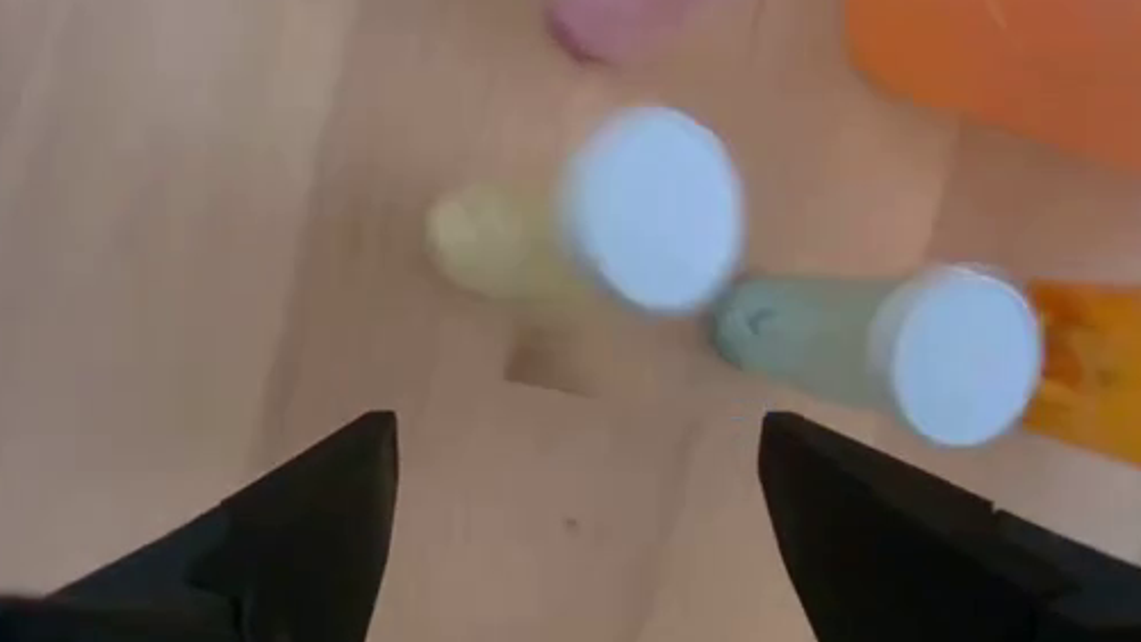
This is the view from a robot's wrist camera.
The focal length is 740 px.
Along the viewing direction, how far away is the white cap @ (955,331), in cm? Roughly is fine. ~11 cm
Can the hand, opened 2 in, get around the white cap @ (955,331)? yes
